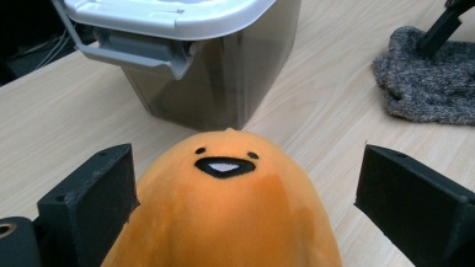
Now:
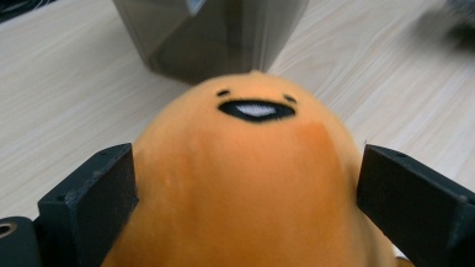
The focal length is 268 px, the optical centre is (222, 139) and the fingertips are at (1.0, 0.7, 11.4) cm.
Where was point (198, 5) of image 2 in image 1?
[183, 71]
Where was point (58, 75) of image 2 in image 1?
[72, 121]
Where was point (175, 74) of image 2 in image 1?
[172, 118]
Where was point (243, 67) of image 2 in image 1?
[229, 112]
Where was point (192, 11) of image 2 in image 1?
[178, 76]
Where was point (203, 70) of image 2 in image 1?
[196, 115]
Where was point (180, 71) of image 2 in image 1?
[176, 116]
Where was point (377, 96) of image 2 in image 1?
[352, 133]
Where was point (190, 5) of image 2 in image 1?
[175, 72]
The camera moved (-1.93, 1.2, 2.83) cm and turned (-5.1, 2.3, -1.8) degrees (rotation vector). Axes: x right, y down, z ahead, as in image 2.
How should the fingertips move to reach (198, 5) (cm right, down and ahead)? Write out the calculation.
Same point in image 1: (183, 71)
Lens distortion: small
Corrected for the turn = (183, 71) rotated by (5.1, -2.3, 1.8) degrees = (173, 43)
Disparity in y = 43 − 5 = 38 px
Pixels from centre = 43 − 139 = -96 px
Depth = (focal length × move down − pixels from centre × move ahead) ÷ disparity = (268 × 1.2 − (-96) × 2.83) ÷ 38 = (321.6 − (-271.68)) ÷ 38 = 593.28 ÷ 38 = 15.6 cm
Right of the camera = (x − centre x) × depth ÷ focal length = (198 − 222) × 15.6 ÷ 268 = -1.4 cm
Down from the camera = (y − centre y) × depth ÷ focal length = (5 − 139) × 15.6 ÷ 268 = -7.8 cm
Offset = (right, down, depth) − fingertips = (-1.4, -7.8, 15.6) − (1.0, 0.7, 11.4) = (-2.4, -8.5, 4.2) cm
Between the fingers? no
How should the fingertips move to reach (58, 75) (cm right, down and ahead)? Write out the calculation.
Same point in image 1: (72, 121)
Lens distortion: small
Corrected for the turn = (72, 121) rotated by (5.1, -2.3, 1.8) degrees = (57, 91)
Disparity in y = 91 − 75 = 16 px
Pixels from centre = 91 − 139 = -48 px
Depth = (focal length × move down − pixels from centre × move ahead) ÷ disparity = (268 × 1.2 − (-48) × 2.83) ÷ 16 = (321.6 − (-135.84)) ÷ 16 = 457.44 ÷ 16 = 28.6 cm
Right of the camera ≈ -17.7 cm
Down from the camera ≈ -6.9 cm
Offset = (right, down, depth) − fingertips = (-17.7, -6.9, 28.6) − (1.0, 0.7, 11.4) = (-18.7, -7.6, 17.2) cm
Between the fingers? no
